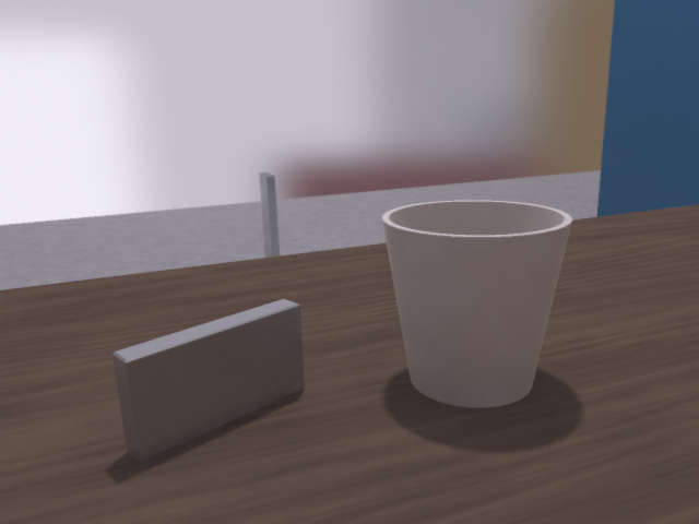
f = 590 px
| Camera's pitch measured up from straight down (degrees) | 74 |
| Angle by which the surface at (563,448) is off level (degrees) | 0 |
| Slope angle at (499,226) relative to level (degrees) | 81 |
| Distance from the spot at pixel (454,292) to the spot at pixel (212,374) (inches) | 4 |
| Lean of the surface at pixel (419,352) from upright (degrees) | 9 |
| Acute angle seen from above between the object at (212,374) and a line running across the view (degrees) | 44 |
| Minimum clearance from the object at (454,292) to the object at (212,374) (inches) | 2 |
